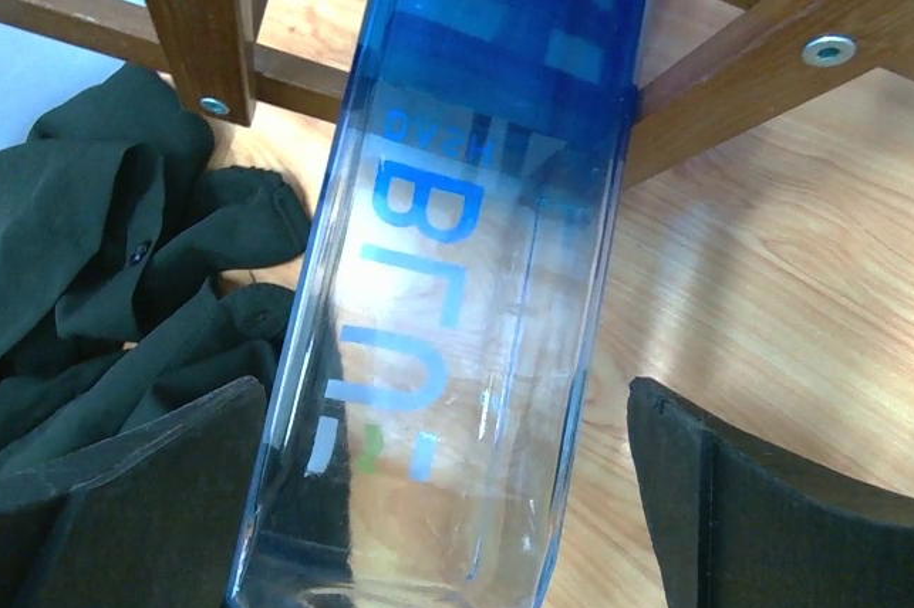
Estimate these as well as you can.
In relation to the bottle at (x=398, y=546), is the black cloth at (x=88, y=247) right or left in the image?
left
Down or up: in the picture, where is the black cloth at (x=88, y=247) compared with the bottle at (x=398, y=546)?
up
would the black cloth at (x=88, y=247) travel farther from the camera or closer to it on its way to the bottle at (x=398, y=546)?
closer
